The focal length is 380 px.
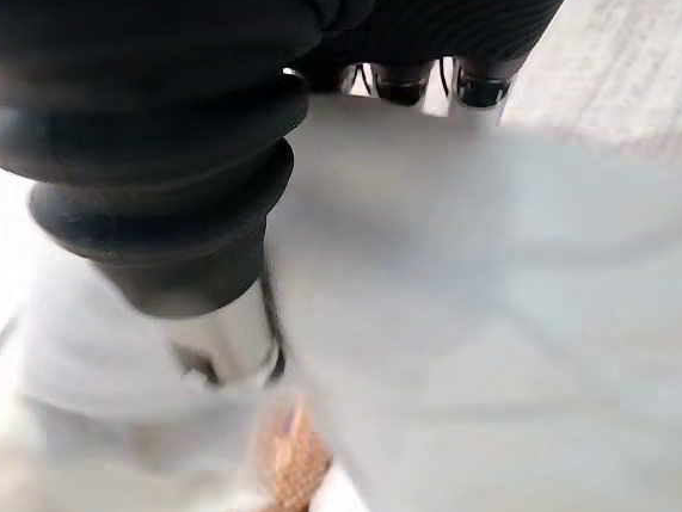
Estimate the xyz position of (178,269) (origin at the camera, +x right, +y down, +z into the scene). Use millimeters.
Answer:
(-31, 3, 72)

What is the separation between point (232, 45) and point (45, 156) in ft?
0.096

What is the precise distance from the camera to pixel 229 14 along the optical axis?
2.00 inches

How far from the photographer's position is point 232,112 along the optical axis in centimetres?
5.9

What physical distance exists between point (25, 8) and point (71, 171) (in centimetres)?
1.9

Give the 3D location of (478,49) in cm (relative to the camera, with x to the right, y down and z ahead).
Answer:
(3.7, -5.6, 10.7)

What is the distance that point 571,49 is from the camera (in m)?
0.550

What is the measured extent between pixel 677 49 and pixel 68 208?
0.676 metres

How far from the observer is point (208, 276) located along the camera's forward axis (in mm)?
80

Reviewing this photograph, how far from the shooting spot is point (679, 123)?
45.7 centimetres

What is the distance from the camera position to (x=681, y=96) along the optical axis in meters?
0.466

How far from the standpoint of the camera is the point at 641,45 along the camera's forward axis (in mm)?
509

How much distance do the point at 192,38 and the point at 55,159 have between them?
25 mm

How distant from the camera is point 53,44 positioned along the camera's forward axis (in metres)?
0.043

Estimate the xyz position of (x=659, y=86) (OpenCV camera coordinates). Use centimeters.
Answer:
(39.3, -20.9, 48.3)

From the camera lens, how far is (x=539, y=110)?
1.782 ft

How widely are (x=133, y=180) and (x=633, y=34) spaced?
682 mm
